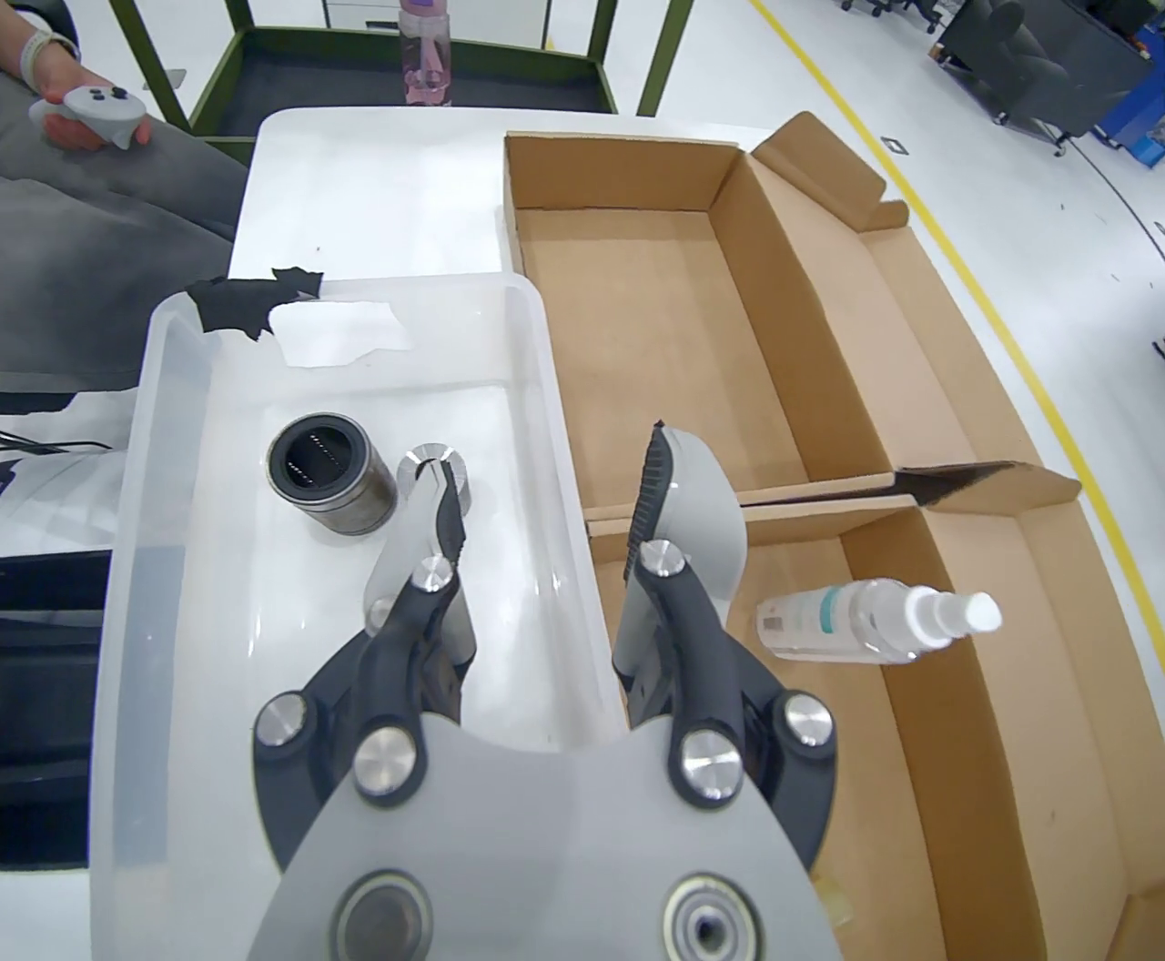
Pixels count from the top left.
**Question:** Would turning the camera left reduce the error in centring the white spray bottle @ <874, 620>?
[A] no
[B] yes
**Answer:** [A] no

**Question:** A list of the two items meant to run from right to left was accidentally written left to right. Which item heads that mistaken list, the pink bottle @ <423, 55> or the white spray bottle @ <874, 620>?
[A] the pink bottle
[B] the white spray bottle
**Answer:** [A] the pink bottle

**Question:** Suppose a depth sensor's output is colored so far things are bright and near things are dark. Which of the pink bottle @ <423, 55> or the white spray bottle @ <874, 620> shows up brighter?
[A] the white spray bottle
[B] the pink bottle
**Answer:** [B] the pink bottle

